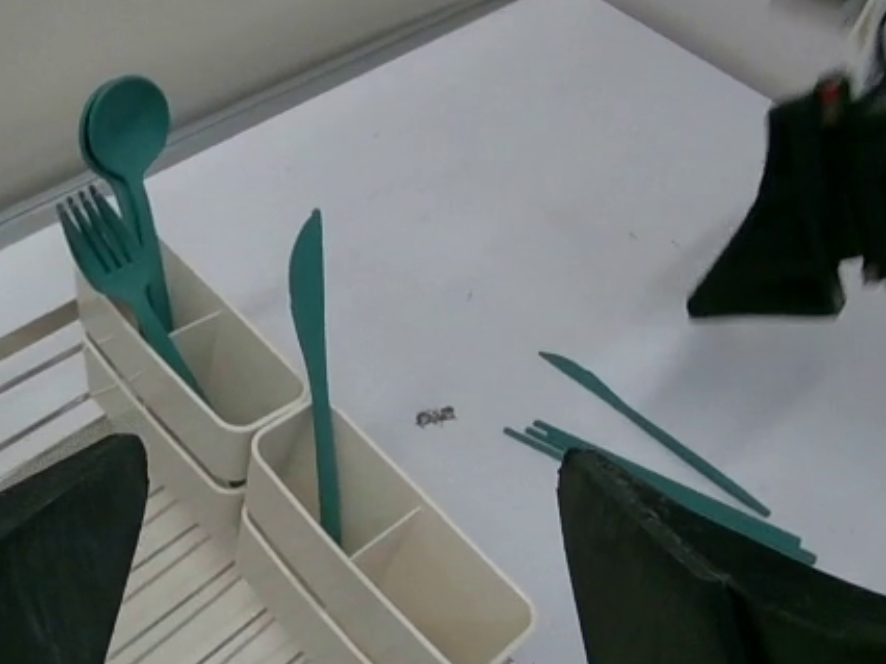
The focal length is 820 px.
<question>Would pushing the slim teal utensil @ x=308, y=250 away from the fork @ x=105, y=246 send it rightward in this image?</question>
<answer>Yes</answer>
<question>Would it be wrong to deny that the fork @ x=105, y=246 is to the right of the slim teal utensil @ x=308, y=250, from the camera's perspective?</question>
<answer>No</answer>
